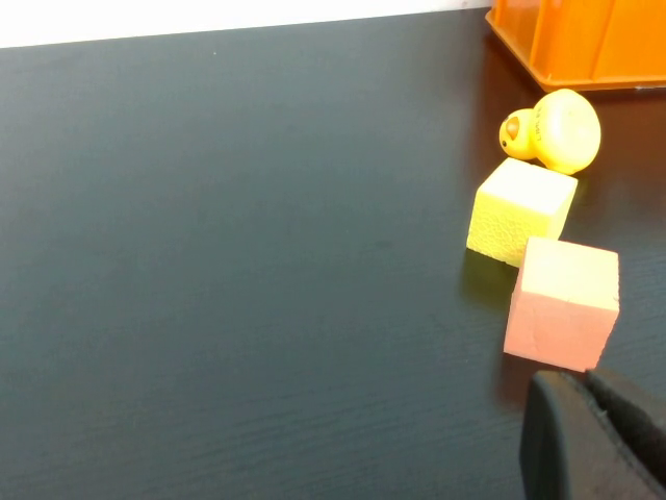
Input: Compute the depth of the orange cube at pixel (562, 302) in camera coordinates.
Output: 225 mm
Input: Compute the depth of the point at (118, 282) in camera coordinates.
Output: 282 mm
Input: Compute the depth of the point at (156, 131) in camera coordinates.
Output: 384 mm
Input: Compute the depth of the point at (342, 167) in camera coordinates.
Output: 351 mm
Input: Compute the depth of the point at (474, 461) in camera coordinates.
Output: 212 mm
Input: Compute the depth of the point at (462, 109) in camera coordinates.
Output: 400 mm
